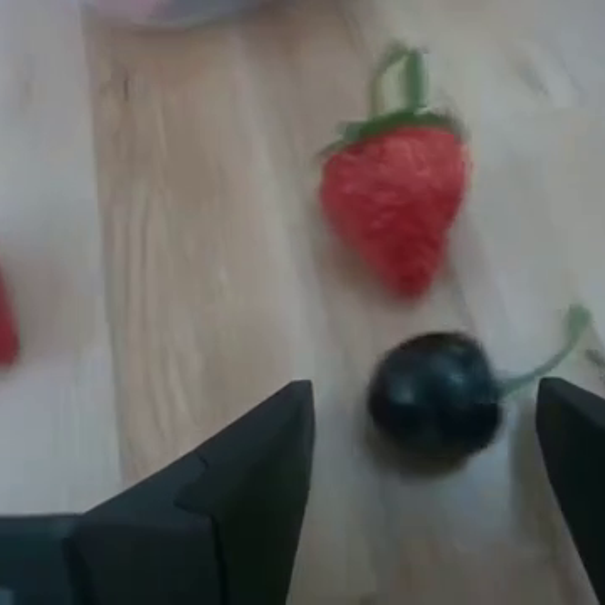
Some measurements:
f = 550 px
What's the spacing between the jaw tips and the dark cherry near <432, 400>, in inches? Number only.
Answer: 0.5
